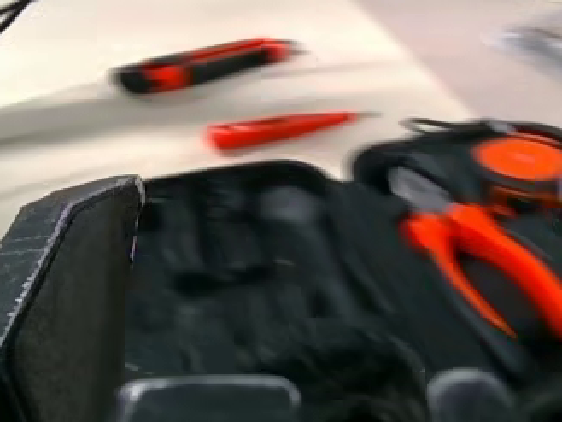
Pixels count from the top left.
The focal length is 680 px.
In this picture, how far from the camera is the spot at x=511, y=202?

0.343 m

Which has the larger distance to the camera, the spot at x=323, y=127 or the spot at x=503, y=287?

the spot at x=323, y=127

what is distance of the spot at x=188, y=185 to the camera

0.363 m

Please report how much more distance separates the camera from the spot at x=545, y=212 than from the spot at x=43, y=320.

0.273 m

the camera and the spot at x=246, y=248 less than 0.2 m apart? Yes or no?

no

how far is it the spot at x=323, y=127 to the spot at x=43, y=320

0.411 m

